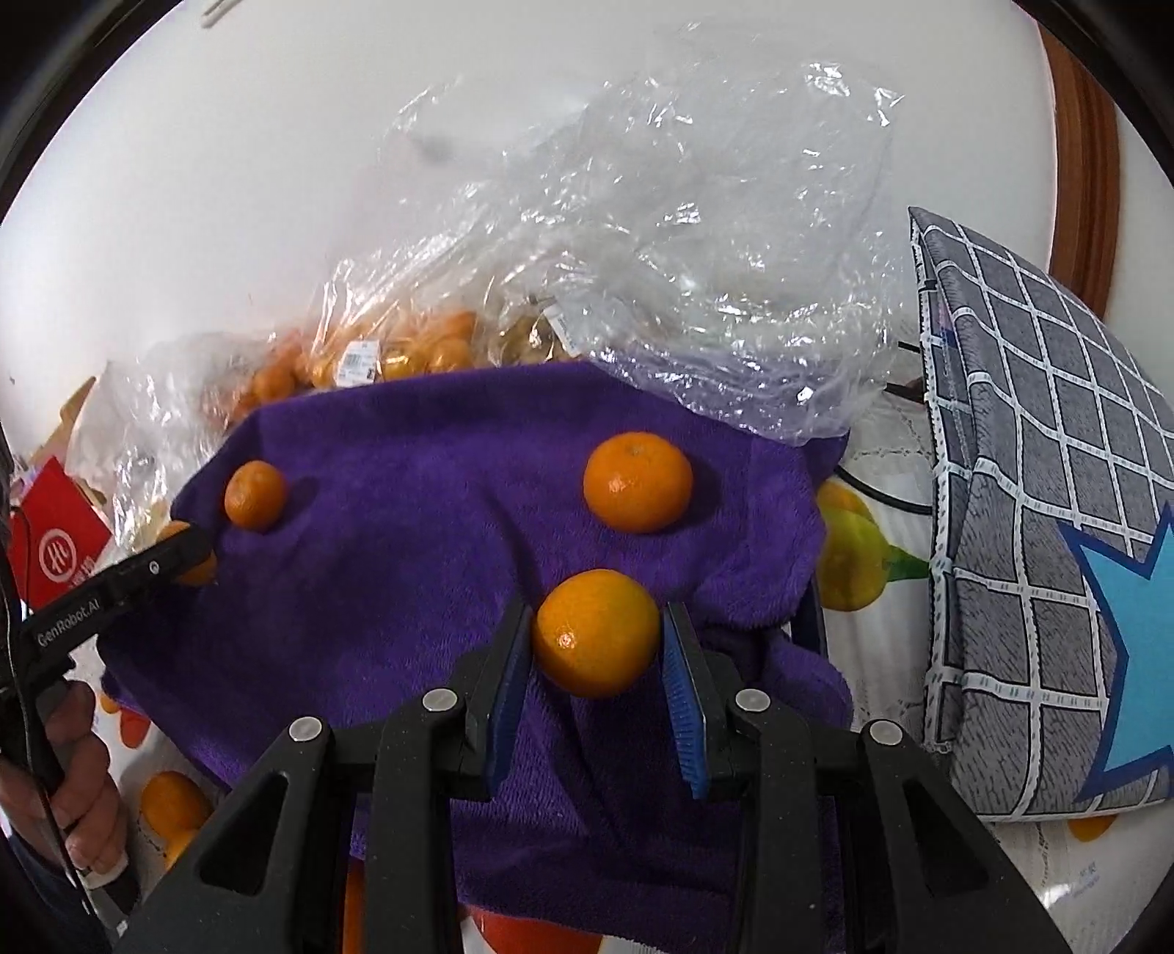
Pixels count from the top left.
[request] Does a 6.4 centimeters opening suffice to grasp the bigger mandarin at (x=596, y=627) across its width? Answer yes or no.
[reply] yes
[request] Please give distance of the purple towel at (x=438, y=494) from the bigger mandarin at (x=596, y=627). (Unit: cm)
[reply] Straight line: 13.0 centimeters.
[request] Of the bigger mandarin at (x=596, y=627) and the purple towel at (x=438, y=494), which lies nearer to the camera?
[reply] That's the bigger mandarin.
